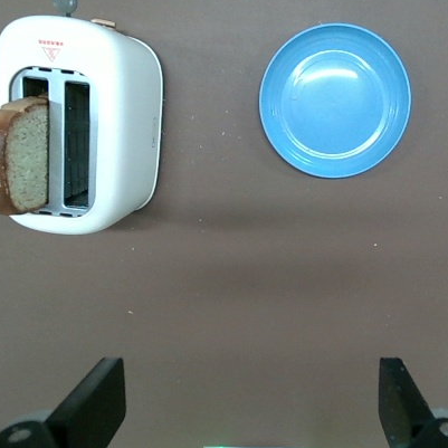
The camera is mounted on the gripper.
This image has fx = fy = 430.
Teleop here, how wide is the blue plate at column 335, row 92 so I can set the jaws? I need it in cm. 19.6 centimetres
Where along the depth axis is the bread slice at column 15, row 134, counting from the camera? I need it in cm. 38.1 centimetres
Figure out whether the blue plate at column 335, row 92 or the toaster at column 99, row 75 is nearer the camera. The toaster
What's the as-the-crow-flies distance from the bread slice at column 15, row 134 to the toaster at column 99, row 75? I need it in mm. 98 millimetres
